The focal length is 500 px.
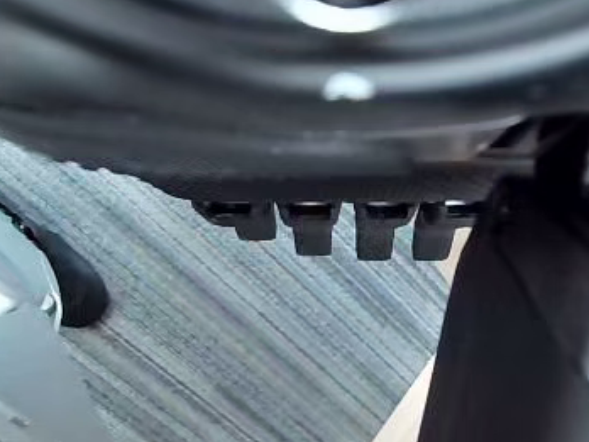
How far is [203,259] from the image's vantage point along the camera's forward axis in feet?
1.73

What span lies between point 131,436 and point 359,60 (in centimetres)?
54.3

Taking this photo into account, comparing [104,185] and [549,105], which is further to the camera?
[104,185]

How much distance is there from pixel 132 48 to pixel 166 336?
500mm

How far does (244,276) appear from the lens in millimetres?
541

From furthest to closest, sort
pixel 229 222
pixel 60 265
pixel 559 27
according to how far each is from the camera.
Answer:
pixel 60 265, pixel 229 222, pixel 559 27

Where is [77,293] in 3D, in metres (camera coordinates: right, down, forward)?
(-0.200, 0.069, 0.492)

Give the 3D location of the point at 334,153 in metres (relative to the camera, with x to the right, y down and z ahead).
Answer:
(0.005, -0.008, 0.064)

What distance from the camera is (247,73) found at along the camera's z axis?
0.05m

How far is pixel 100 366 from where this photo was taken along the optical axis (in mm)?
500

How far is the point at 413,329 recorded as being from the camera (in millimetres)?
613

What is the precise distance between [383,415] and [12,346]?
532mm

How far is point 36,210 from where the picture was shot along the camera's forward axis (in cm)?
48.3

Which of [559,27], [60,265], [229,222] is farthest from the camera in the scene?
[60,265]

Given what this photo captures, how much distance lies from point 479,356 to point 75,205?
0.49 m

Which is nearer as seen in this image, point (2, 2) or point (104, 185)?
point (2, 2)

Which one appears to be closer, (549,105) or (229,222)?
(549,105)

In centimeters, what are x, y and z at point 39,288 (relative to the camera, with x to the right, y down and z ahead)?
(-14.3, 3.9, 30.2)

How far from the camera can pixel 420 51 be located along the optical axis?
46 mm

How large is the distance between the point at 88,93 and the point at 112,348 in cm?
49.4

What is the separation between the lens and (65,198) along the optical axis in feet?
1.60

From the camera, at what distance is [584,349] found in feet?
0.14

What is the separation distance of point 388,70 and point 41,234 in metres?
0.50
